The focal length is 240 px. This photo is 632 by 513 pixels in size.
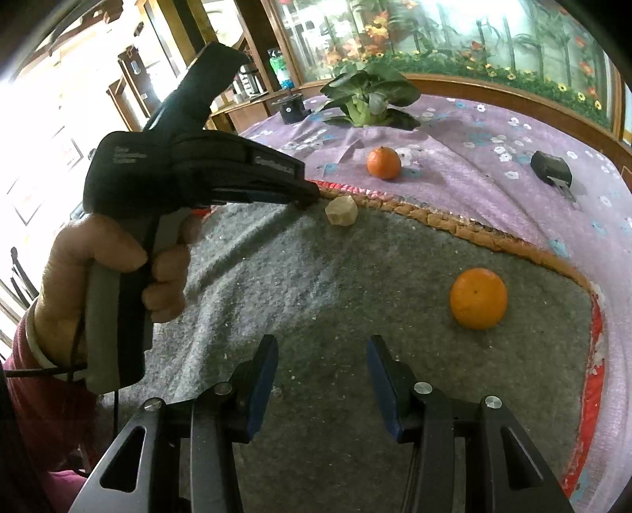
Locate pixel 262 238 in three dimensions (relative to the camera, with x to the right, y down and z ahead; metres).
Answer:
(-0.051, -0.039, 0.212)

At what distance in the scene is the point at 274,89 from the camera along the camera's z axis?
4.048 ft

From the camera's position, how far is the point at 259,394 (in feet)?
0.265

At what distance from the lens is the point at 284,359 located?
14.0 cm

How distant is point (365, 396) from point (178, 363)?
137mm

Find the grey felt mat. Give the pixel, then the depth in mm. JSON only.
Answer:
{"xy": [316, 276], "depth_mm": 172}

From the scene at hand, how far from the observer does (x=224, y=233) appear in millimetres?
239

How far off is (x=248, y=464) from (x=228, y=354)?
7.4 centimetres

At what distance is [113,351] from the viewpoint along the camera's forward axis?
9.0 centimetres

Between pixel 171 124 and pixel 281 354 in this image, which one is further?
pixel 281 354

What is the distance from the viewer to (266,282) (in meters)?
0.181

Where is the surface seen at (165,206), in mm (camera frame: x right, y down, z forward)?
(-66, -32, 87)

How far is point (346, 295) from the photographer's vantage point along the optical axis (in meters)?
0.156

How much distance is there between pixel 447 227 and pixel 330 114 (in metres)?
0.430

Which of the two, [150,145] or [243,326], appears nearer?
[150,145]

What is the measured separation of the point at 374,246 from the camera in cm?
17.2

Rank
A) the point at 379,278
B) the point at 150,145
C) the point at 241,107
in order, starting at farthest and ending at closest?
the point at 241,107, the point at 379,278, the point at 150,145

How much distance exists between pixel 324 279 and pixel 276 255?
0.050 metres
